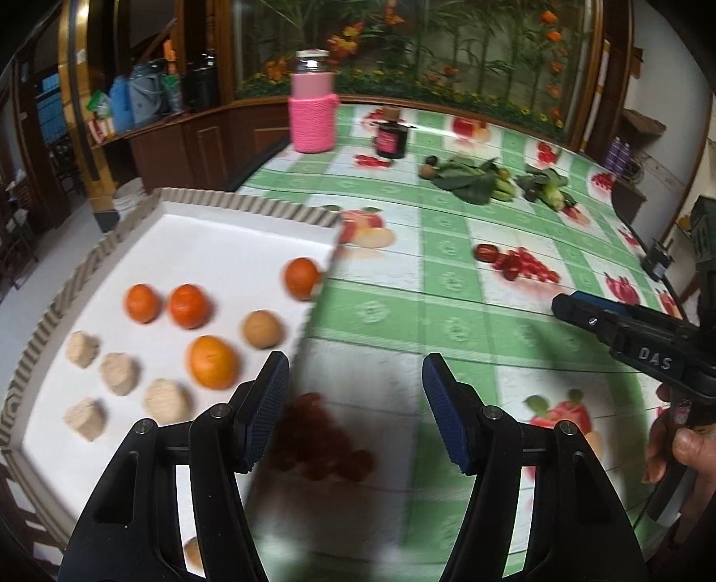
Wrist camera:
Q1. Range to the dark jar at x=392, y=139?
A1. 408 millimetres.

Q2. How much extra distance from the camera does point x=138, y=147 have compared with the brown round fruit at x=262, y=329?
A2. 821 millimetres behind.

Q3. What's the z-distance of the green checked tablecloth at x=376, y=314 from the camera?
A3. I'd estimate 213 millimetres.

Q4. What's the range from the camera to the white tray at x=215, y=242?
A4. Roughly 245 millimetres.

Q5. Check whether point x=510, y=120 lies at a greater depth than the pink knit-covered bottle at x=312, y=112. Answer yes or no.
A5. yes

